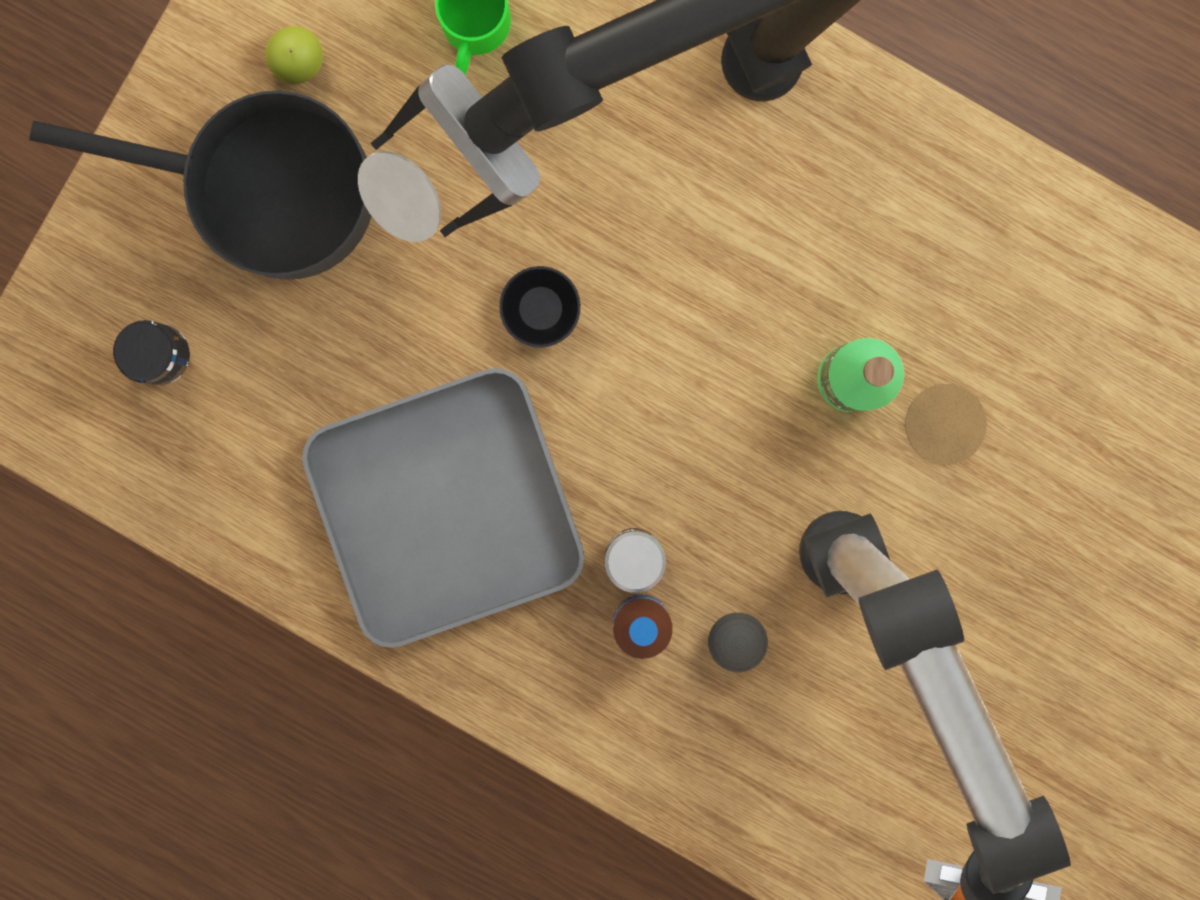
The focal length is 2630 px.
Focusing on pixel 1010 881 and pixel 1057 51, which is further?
pixel 1057 51

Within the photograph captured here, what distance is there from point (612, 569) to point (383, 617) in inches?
11.37

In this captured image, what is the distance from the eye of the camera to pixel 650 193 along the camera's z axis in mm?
2952

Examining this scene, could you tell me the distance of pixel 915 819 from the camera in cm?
295.5

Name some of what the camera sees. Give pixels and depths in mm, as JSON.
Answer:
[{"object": "bowl", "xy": [540, 306], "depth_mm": 2949}, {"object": "bottle", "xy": [642, 626], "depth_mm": 2818}]

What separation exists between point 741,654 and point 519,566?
270mm

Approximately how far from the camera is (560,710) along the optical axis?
295.4cm

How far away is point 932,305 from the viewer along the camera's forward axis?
9.688 ft

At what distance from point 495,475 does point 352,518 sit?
16.7 centimetres

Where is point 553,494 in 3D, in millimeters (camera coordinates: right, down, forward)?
(-52, 50, 2951)

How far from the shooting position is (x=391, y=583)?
2951mm

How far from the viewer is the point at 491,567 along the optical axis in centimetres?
295.1

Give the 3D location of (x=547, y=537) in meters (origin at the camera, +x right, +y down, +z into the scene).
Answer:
(-0.059, 0.098, 2.951)

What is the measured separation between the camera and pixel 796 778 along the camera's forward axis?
9.694 feet

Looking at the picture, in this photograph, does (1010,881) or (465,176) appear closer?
(1010,881)

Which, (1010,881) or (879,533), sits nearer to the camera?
(1010,881)

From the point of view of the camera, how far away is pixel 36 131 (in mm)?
2808

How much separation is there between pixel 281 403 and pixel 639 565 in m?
0.454
